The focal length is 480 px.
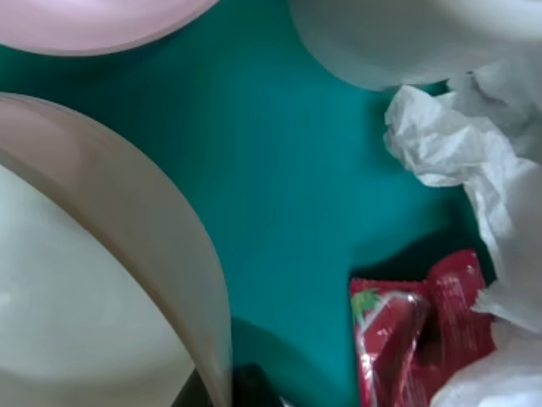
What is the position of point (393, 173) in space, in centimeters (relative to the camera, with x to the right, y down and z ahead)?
(4.5, -1.1, 18.3)

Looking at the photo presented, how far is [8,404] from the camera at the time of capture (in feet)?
0.420

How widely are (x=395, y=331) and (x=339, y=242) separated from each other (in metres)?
0.038

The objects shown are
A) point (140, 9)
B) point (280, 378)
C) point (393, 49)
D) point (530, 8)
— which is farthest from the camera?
point (280, 378)

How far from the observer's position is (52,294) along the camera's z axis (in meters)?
0.137

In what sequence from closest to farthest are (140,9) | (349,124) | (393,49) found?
(393,49) → (140,9) → (349,124)

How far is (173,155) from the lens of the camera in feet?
0.575

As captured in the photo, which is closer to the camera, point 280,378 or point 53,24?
point 53,24

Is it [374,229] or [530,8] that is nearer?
[530,8]

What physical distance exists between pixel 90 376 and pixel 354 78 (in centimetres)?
12.7

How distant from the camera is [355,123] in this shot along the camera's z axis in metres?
0.177

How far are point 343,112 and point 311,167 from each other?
0.023 meters

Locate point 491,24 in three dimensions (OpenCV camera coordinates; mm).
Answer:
(41, -34, 94)

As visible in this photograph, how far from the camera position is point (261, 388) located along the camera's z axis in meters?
0.078

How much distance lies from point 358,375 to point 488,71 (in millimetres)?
118

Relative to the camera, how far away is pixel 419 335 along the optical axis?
0.569 ft

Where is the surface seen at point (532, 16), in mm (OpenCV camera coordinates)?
(48, -34, 93)

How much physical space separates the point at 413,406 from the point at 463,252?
58 mm

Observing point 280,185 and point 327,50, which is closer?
point 327,50

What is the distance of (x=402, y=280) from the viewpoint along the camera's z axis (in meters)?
0.193

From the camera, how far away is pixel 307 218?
18.4cm

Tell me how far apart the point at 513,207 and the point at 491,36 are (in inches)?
2.75

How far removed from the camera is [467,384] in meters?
0.164
